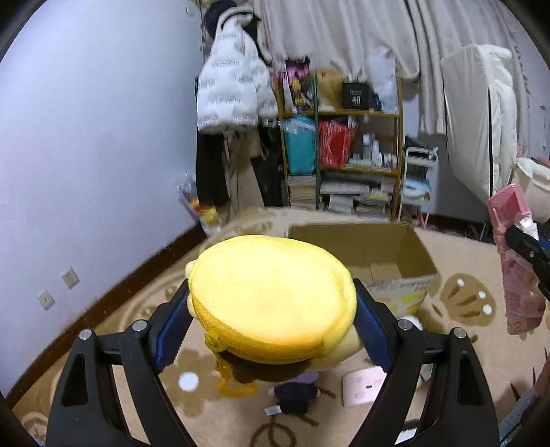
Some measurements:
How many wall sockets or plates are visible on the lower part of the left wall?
There are two plates visible on the lower part of the left wall.
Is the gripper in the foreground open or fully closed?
Open, with jaws apart
What is the depth value of point <276, 138>, in inches? Digits only.
51.9
The spot at <295, 399> and point <358, 88>: which is further from the camera?
point <358, 88>
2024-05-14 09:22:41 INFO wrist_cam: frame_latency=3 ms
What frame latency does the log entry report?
The log entry reports a frame latency of 3 ms.
camera to the yellow plush pouch at <271, 295> distance pls
[inches] Digits only.
3.4
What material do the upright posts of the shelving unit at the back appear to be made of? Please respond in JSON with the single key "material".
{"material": "wood"}
